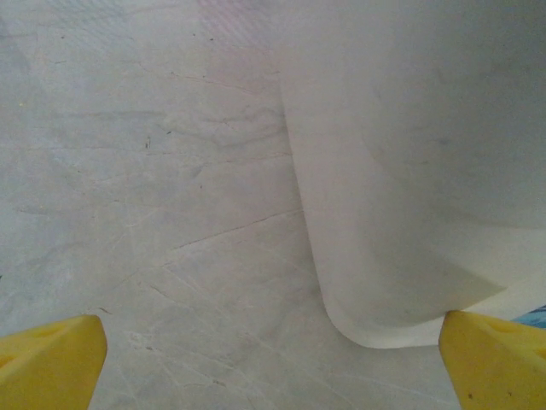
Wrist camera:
Q: quick q: the surface at (x=197, y=191) under 40 centimeters from the cam? (yes/no)
A: yes
Q: What depth would a depth sensor at the camera report for the surface at (x=168, y=317)?
A: 14.2 centimeters, roughly.
Q: Tell me how far into the scene the surface at (x=450, y=395) sits, measured from the camera.
A: It's about 12.4 centimeters away.
